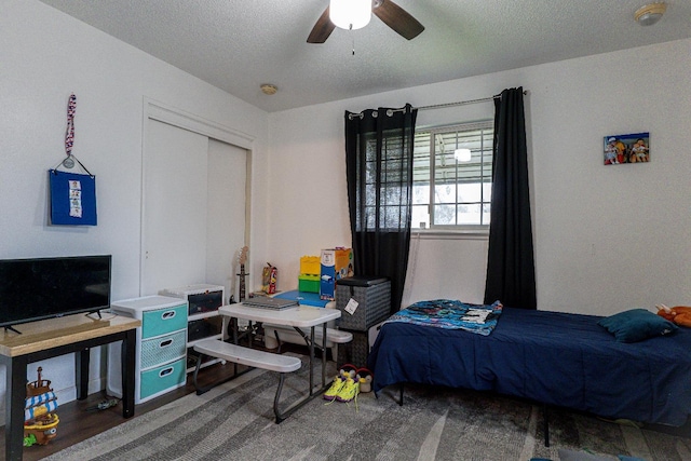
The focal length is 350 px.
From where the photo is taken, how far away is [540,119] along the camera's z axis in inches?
116

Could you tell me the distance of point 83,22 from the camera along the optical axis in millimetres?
2438

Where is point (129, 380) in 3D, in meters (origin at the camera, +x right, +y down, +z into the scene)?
(-1.35, 0.94, 2.21)

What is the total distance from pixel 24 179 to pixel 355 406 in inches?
100

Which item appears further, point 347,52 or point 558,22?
point 347,52

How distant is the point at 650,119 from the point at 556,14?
3.67 feet

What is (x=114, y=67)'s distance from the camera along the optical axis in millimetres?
2633

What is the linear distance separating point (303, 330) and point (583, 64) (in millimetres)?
3159

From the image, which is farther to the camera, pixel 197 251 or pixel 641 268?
pixel 197 251

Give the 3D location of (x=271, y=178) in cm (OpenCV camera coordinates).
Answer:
(-87, -61, 419)

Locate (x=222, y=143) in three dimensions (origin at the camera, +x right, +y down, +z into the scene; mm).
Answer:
(-1285, -917, 3717)

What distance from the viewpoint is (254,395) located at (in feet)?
8.30

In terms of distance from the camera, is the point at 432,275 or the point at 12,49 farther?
the point at 432,275

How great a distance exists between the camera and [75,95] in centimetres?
241

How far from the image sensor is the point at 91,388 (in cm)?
253

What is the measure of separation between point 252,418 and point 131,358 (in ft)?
2.79

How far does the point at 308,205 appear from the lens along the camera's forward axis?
395cm

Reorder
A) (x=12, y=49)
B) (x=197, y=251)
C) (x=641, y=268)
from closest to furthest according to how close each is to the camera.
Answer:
1. (x=12, y=49)
2. (x=641, y=268)
3. (x=197, y=251)

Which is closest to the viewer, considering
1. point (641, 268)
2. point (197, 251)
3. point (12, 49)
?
point (12, 49)

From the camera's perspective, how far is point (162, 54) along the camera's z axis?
2.86m

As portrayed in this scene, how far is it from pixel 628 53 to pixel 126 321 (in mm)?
4030

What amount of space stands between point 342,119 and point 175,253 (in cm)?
212

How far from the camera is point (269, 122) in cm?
422
